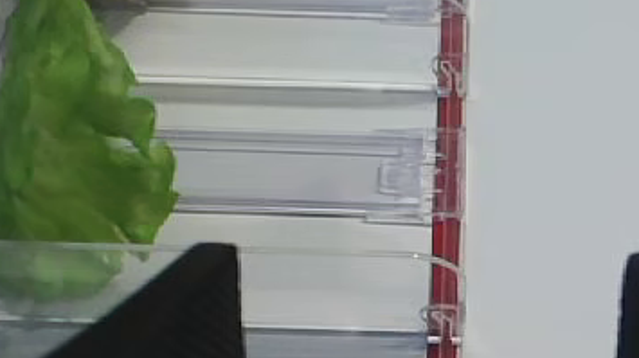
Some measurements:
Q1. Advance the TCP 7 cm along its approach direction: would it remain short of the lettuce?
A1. yes

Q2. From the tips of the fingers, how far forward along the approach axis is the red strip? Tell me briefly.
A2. Roughly 21.9 cm.

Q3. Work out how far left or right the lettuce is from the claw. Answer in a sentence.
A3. My estimate is 11.6 cm left.

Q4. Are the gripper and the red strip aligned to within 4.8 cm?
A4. no

